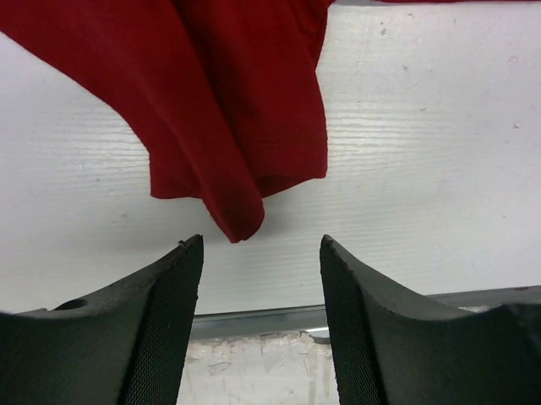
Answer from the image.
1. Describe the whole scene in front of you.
A dark red cloth, partly folded, extends from the top of the view onto a whitish surface with small marks and scuffs. My two black gripper fingers are open at the bottom, on either side of the cloth's nearest tip. Below the cloth, a grey strip runs along the edge of the surface, with a scuffed pale area beyond it.
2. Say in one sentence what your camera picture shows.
A dark red piece of fabric lies on a pale, worn surface, with two black gripper fingers reaching in from the bottom of the view.
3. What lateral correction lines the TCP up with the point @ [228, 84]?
1.2cm left.
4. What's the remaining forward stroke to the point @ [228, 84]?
5.2cm more.
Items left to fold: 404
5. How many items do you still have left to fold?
I have 404 items left to fold.
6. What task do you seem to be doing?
I seem to be handling a red cloth, perhaps to grasp or fold it.
